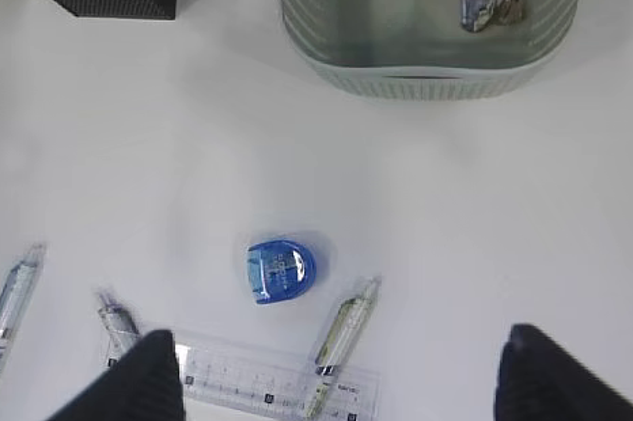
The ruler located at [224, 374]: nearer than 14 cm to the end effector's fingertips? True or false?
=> false
